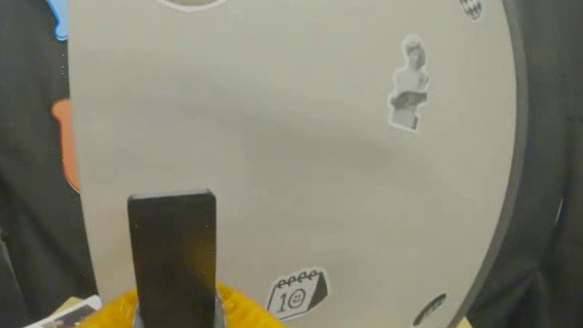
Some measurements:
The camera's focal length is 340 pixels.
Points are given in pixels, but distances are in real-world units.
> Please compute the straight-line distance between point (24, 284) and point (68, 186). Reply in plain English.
A straight line from point (24, 284) to point (68, 186) would be 0.465 m long.
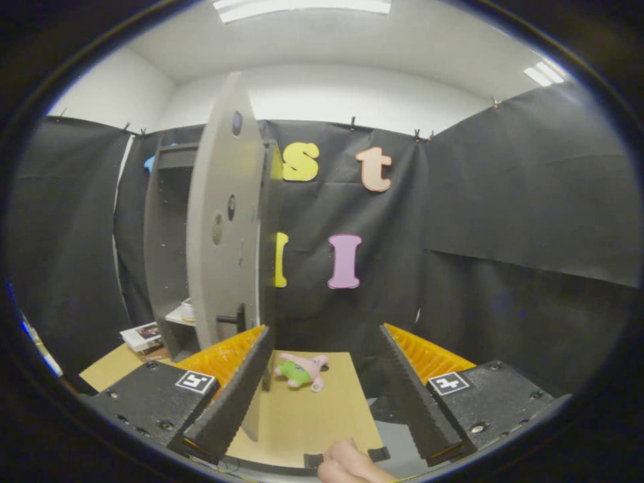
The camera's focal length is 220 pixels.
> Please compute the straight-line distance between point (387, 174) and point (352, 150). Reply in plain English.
A straight line from point (387, 174) to point (352, 150) would be 0.233 m long.
